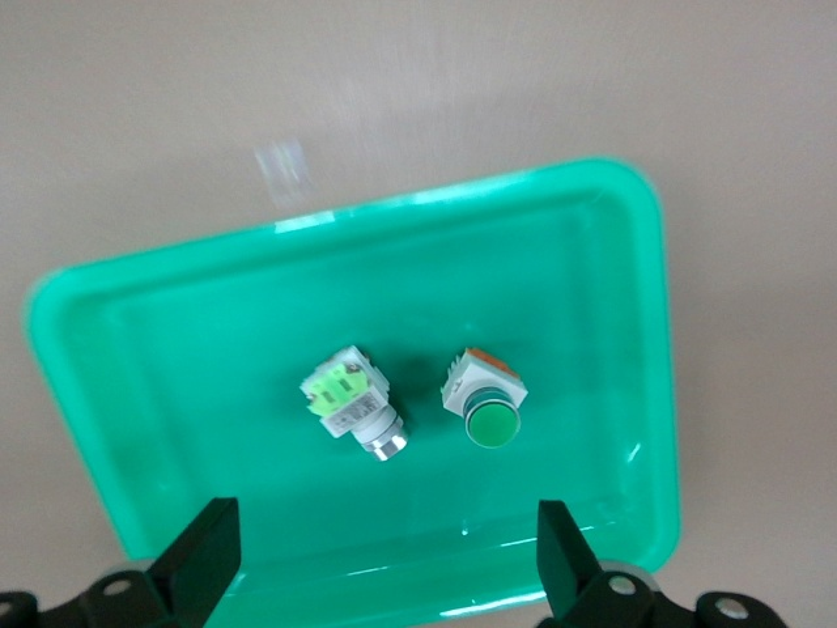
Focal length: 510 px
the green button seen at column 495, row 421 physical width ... 27 millimeters
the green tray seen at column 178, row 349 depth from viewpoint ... 299 millimeters
